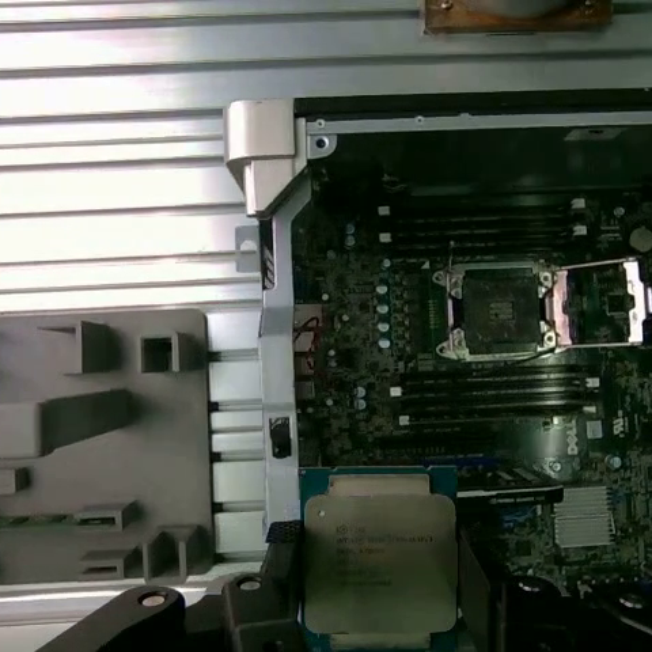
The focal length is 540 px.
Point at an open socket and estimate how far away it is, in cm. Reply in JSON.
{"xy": [499, 310], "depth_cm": 41.4}
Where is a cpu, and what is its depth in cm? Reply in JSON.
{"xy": [379, 572], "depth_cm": 14.9}
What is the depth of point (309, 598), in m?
0.149
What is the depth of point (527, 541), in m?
0.407
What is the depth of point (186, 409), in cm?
42.3
